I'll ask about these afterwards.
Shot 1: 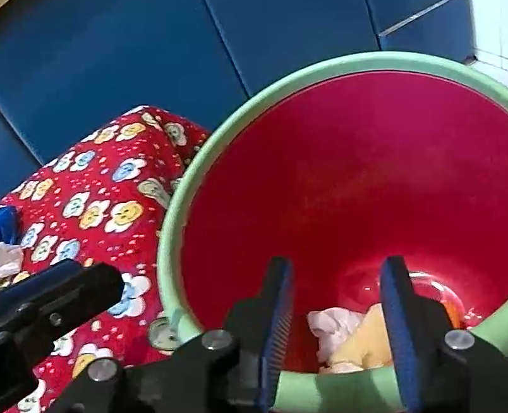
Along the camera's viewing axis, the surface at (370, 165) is 32.1 cm out.
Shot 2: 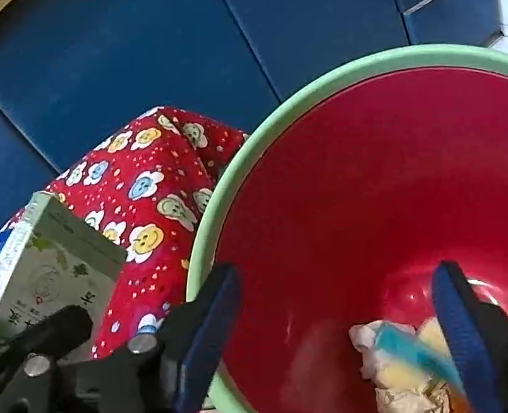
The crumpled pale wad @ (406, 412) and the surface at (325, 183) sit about 19.5 cm from each other.
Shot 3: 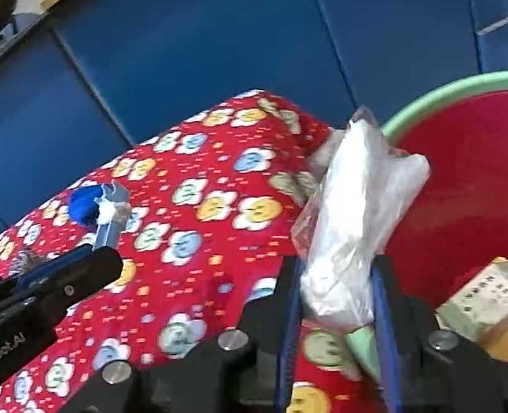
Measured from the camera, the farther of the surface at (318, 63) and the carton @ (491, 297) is the surface at (318, 63).
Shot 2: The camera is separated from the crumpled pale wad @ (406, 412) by 26.2 cm.
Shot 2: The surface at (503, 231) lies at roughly 26.3 cm from the camera.
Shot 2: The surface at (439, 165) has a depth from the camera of 26.0 cm.
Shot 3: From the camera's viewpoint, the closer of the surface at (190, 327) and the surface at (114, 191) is the surface at (114, 191).
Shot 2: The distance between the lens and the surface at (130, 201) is 34.2 cm.
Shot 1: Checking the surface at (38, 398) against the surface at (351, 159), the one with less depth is the surface at (38, 398).
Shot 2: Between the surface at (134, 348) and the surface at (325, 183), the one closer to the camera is the surface at (134, 348).
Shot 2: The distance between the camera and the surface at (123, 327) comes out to 24.9 cm.
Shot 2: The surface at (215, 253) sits 21.9 cm from the camera.
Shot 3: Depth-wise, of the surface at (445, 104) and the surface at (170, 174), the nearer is the surface at (445, 104).
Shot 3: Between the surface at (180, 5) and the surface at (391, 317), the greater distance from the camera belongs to the surface at (180, 5).
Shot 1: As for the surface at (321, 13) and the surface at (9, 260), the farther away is the surface at (321, 13).
